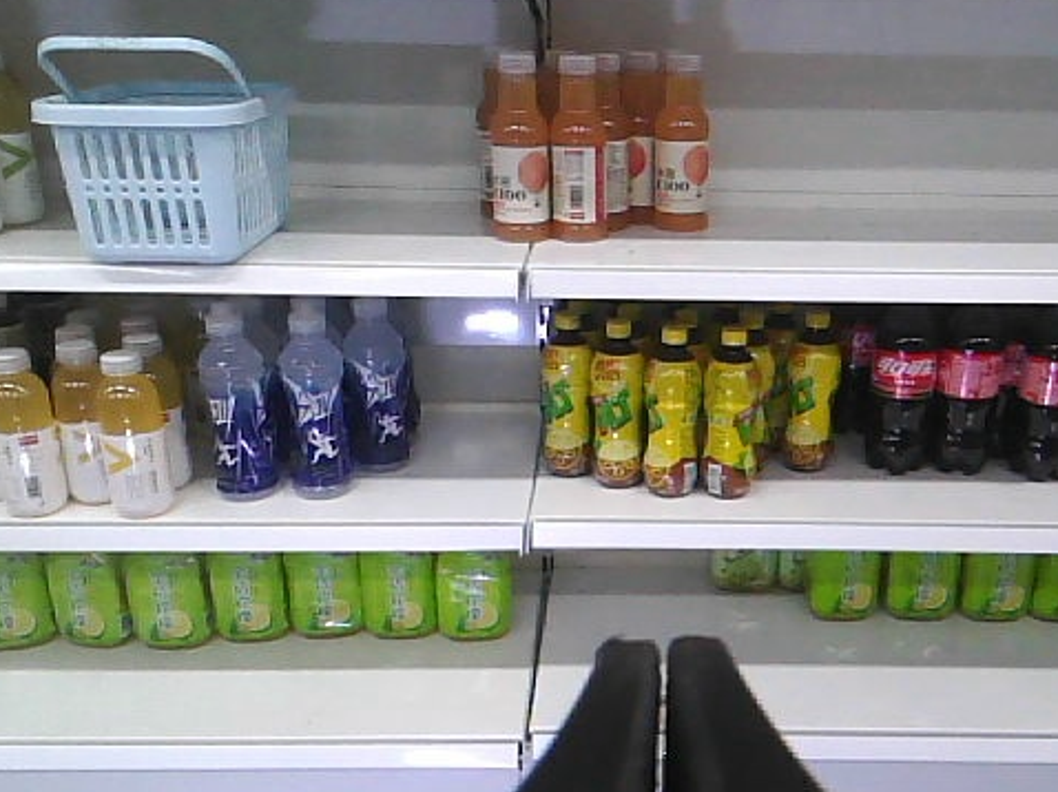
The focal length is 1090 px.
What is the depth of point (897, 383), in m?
1.35
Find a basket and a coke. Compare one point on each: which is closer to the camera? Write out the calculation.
Basket: at (164, 149), depth: about 104.4 cm
Coke: at (1028, 392), depth: about 135.5 cm
Depths: 104.4 < 135.5
Closer to the camera: basket
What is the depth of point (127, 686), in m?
1.38
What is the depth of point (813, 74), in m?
1.41
